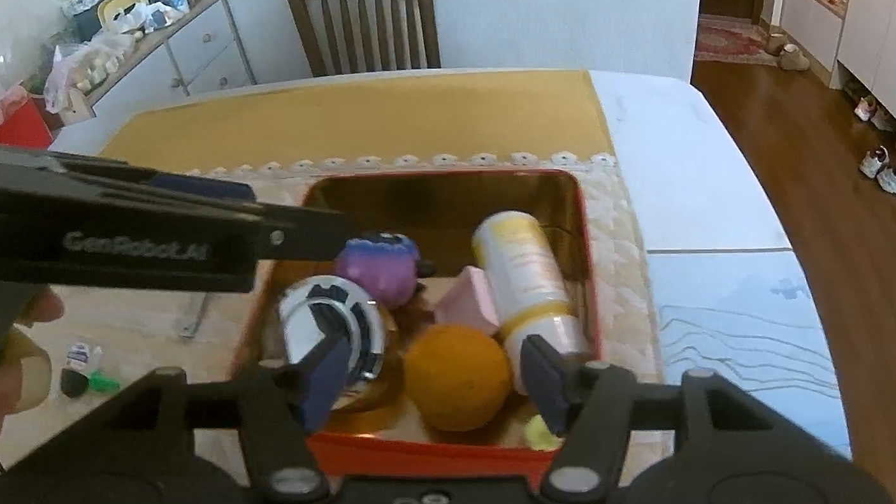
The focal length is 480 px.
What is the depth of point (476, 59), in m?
1.206
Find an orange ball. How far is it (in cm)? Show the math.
Pixel: (455, 369)
Edges: (404, 377), (511, 377)
Apparent size = 511 − 404 = 107 px
True size ≈ 5.1 cm
Distance = focal length × true size / apparent size = 480 × 5.1 / 107 = 22.9 cm
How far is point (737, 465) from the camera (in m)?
0.053
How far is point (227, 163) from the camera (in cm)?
47.0
